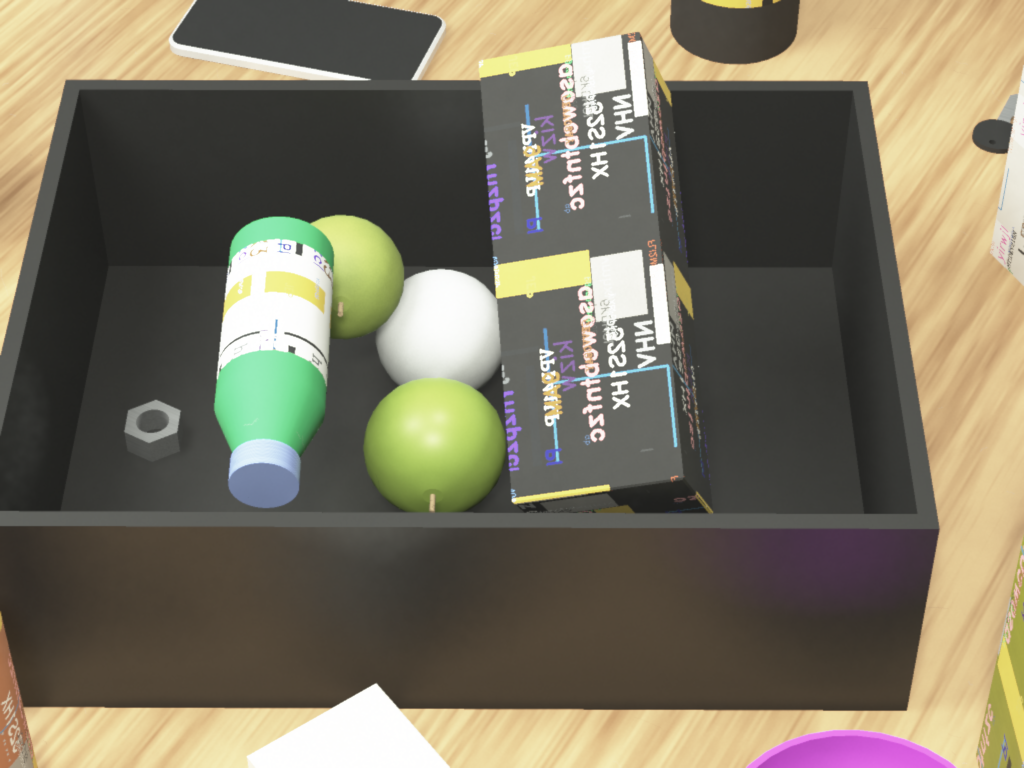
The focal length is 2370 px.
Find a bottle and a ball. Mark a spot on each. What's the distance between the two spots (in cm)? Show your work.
Bottle: pixel (274, 355), depth ≈ 102.4 cm
Ball: pixel (442, 331), depth ≈ 113.9 cm
Gap in the image plane ≈ 7.0 cm
Depth gap = 113.9 - 102.4 = 11.5 cm
Straight-line distance = √(gap in the image plane² + depth gap²) = √(7.0² + 11.5²) = 13.5 cm
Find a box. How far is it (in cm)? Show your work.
Pixel: (593, 282)
Edges: (565, 45), (613, 512)
Span in pixels = √((613 - 565)² + (512 - 45)²) = 469 px
Actual span ≈ 20.7 cm
Depth = focal length · actual span / span in pixels = 2370 · 20.7 / 469 = 104.6 cm
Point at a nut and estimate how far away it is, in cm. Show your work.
Pixel: (150, 421)
Edges: (154, 401), (154, 460)
Span in pixels = 460 - 401 = 59 px
Actual span ≈ 3.1 cm
Depth = focal length · actual span / span in pixels = 2370 · 3.1 / 59 = 124.5 cm
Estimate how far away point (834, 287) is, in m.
1.24
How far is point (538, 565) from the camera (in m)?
0.98
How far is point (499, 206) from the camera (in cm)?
102.8
